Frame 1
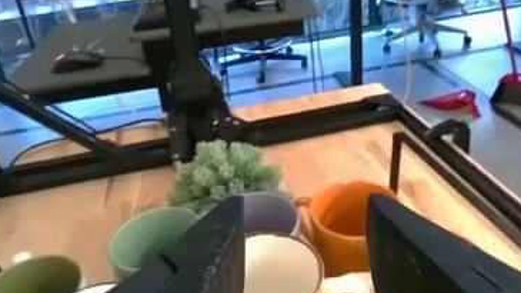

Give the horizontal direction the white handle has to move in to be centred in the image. left
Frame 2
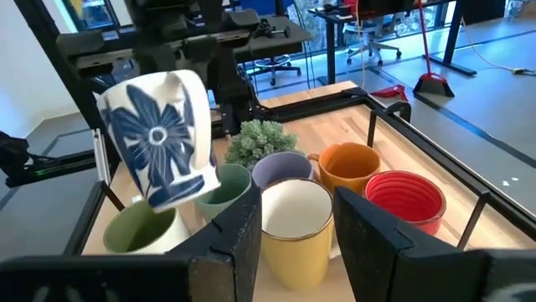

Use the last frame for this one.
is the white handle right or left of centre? left
